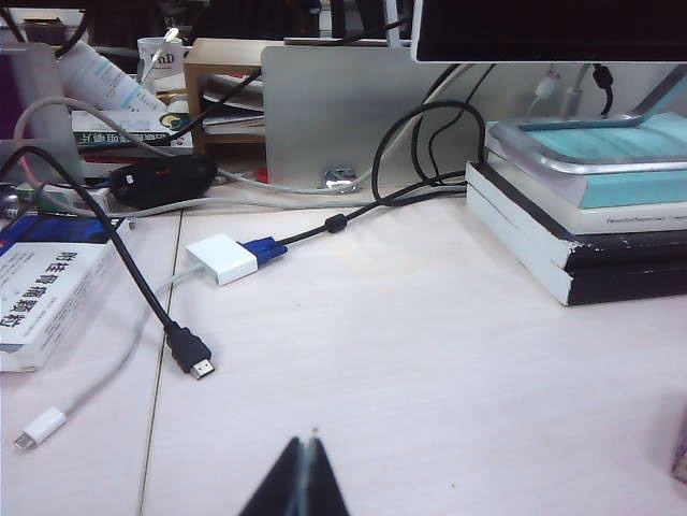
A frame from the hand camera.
In this photo, of the spot at (41, 227) and the spot at (230, 148), the one closer to the camera is the spot at (41, 227).
Of the spot at (45, 391) and the spot at (653, 96), the one with the larger depth is the spot at (653, 96).
distance from the spot at (244, 73) to the spot at (230, 148) is roughly 10.3 cm
Seen from the camera, the spot at (407, 131) lies at a depth of 57.1 cm.
Between the spot at (407, 131) and the spot at (653, 96), the distance is 26.5 cm.
